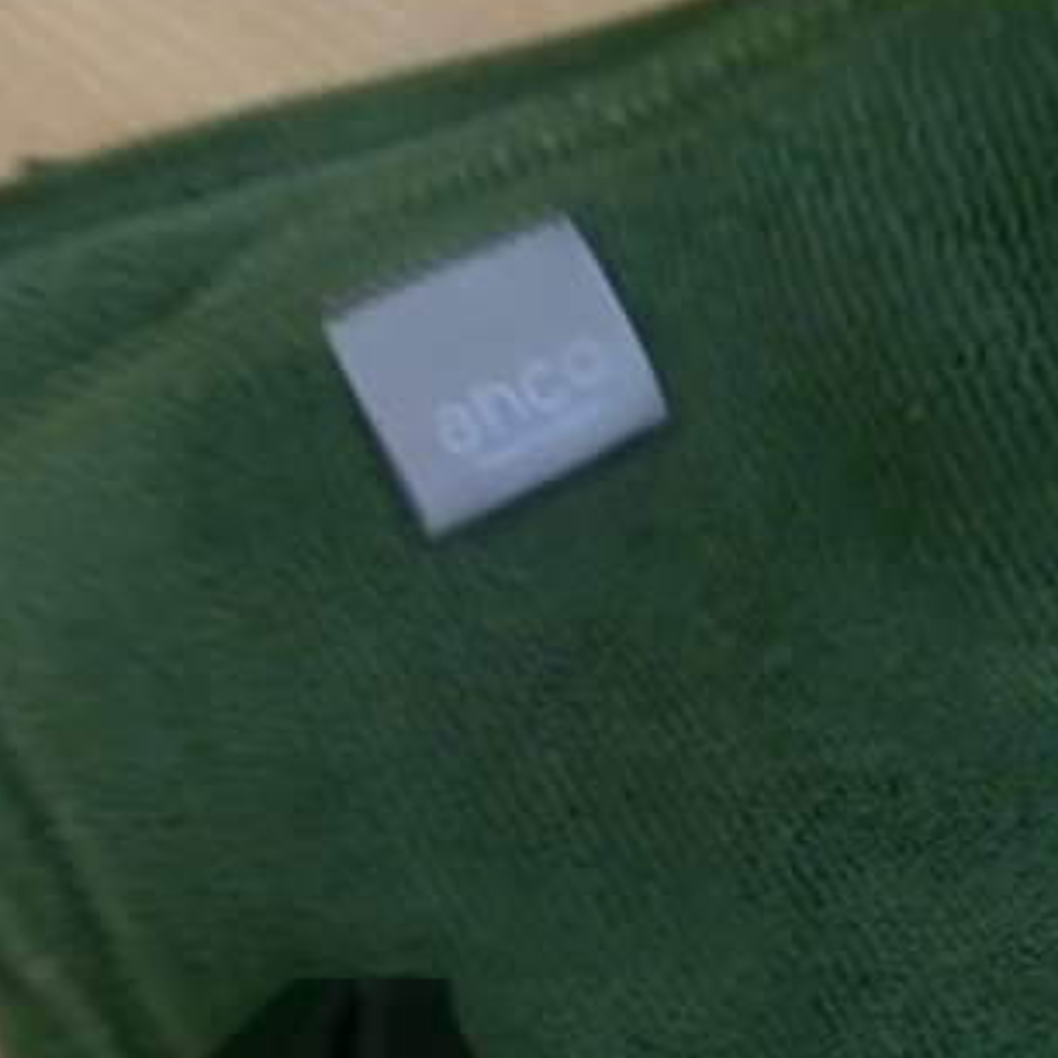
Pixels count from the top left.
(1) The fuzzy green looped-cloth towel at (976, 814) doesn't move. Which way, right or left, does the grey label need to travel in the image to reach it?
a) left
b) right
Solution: b
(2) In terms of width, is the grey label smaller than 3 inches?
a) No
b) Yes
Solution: b
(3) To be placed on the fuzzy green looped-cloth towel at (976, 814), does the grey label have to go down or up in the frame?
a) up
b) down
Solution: b
